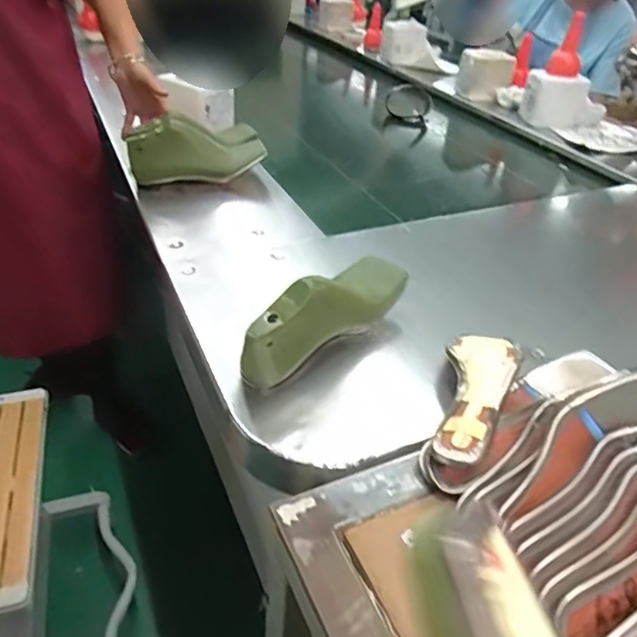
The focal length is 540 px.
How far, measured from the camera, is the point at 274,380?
540mm

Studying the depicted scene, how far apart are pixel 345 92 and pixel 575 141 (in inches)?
46.95

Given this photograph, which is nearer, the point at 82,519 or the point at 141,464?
the point at 82,519

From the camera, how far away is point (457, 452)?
1.445 ft

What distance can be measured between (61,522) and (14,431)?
336 mm

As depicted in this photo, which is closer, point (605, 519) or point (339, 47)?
point (605, 519)

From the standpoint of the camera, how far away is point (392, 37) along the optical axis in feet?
5.36

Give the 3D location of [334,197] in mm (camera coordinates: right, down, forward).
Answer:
(57, -434, 1942)

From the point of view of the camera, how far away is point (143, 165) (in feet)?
2.99

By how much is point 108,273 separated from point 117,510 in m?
0.59

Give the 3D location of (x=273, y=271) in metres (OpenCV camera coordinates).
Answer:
(-0.064, -0.066, 0.770)

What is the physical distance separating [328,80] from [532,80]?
1068 mm

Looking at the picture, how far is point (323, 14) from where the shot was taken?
2.03 metres

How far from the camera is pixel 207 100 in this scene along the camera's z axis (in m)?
1.01

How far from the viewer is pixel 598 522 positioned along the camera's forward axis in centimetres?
38.9

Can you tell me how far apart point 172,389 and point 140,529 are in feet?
1.15

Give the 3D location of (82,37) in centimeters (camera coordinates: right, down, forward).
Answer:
(-69.9, -83.1, 160.2)

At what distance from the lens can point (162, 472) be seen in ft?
4.47

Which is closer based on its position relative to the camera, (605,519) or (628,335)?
(605,519)

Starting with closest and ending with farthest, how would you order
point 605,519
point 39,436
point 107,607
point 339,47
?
point 605,519
point 39,436
point 107,607
point 339,47

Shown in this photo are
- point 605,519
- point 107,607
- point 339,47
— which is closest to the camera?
point 605,519

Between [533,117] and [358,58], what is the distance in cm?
102.9

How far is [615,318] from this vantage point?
118.6 cm
